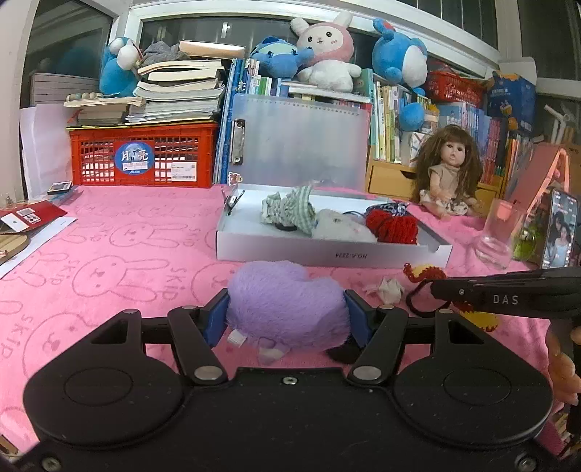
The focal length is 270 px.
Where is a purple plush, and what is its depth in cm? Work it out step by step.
Pixel: (277, 307)
Edges: (228, 309), (347, 308)
Size in the image = sqrt((347 - 228)**2 + (309 - 308)**2) = 119 px
Real size ~ 5.8 cm
Distance from the camera = focal length * real size / size in the image = 270 * 5.8 / 119 = 13.2 cm
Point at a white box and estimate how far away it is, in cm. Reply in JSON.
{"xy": [243, 238], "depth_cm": 28.1}
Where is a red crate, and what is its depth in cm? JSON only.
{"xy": [192, 141], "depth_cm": 53.6}
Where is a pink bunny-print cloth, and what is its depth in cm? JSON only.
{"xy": [140, 248], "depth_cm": 29.1}
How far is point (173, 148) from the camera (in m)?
0.536
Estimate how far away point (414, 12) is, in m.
0.607
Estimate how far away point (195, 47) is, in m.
0.496
